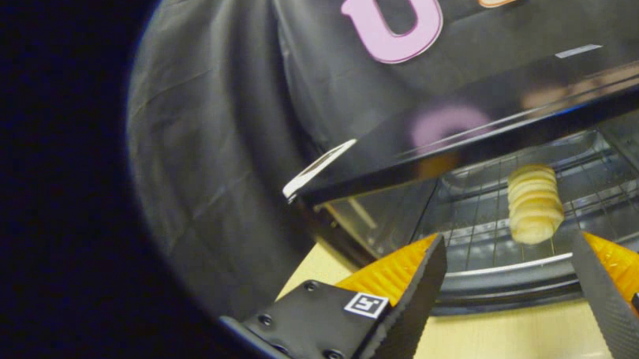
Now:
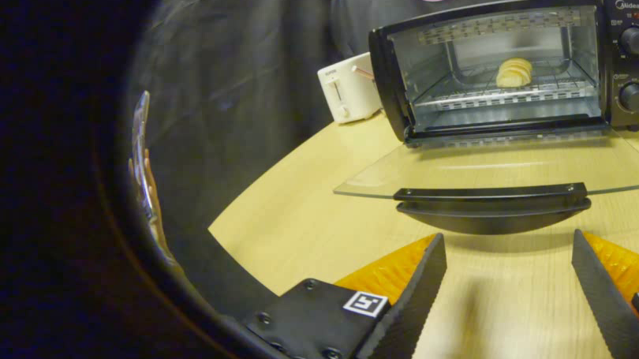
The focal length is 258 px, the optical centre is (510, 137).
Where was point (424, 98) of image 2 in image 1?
hidden
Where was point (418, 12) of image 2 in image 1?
[386, 79]
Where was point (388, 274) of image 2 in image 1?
on the gripper
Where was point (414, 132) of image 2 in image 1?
hidden
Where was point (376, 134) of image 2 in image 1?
hidden
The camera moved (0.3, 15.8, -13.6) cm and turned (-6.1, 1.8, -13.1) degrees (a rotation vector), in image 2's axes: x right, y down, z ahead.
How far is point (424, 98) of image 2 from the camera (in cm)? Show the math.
Same point in image 1: hidden, so can't triangulate
Depth ≈ 38.0 cm
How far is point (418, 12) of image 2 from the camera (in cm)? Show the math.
Same point in image 1: (386, 79)
Lens distortion: too large to triangulate
Depth ≈ 76.2 cm
